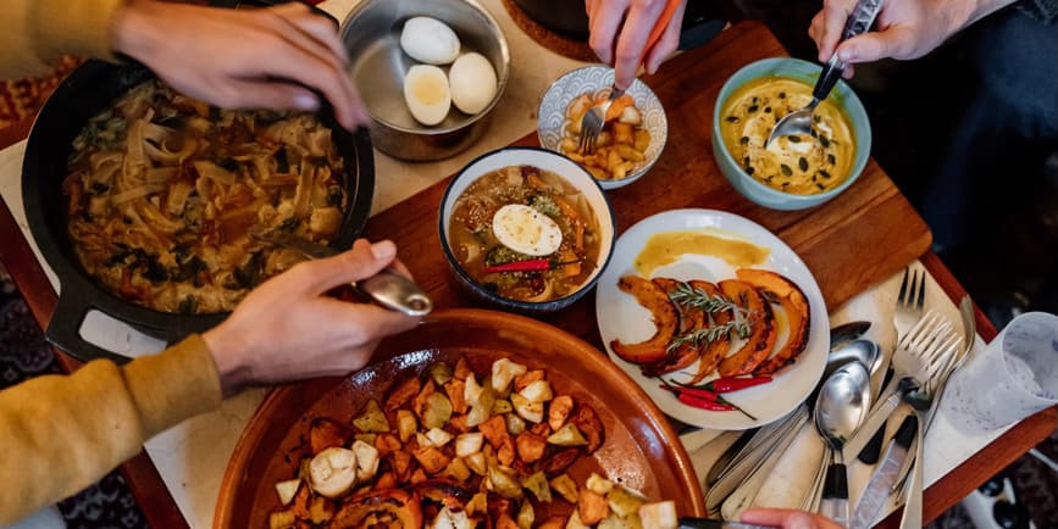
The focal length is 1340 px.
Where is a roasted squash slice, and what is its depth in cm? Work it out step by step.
Position in the image: (715, 345)
Endpoints: (708, 376), (714, 285)
Apparent size = sqrt((714 - 708)^2 + (376 - 285)^2) = 91 px
True size ≈ 8.1 cm
Depth = focal length * true size / apparent size = 1340 * 8.1 / 91 = 119.3 cm
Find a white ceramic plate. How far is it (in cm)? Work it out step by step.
Position in the image: (713, 268)
Endpoints: (618, 239), (808, 393)
Apparent size = sqrt((808 - 618)^2 + (393 - 239)^2) = 245 px
True size ≈ 22.4 cm
Depth = focal length * true size / apparent size = 1340 * 22.4 / 245 = 122.5 cm
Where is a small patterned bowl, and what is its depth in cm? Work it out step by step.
Position in the image: (593, 85)
Endpoints: (544, 94), (666, 138)
Apparent size = sqrt((666 - 544)^2 + (138 - 94)^2) = 130 px
True size ≈ 12.4 cm
Depth = focal length * true size / apparent size = 1340 * 12.4 / 130 = 127.8 cm
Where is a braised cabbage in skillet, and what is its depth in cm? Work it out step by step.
Position in the image: (197, 198)
Endpoints: (70, 212), (341, 181)
Apparent size = sqrt((341 - 70)^2 + (212 - 181)^2) = 273 px
True size ≈ 23.9 cm
Depth = focal length * true size / apparent size = 1340 * 23.9 / 273 = 117.3 cm
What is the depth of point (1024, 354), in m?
1.216
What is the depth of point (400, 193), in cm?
127.3
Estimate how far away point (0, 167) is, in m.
1.226
